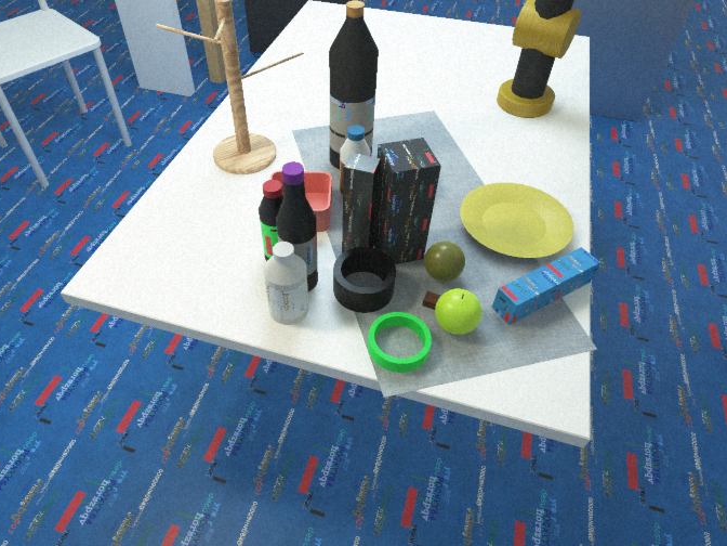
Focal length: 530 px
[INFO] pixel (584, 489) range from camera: 1.38 m
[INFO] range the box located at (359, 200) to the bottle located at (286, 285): 0.18 m
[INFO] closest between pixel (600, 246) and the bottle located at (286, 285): The bottle located at (286, 285)
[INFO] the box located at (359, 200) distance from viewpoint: 0.83 m
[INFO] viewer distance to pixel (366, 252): 0.88 m
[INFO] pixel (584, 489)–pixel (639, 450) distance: 0.20 m
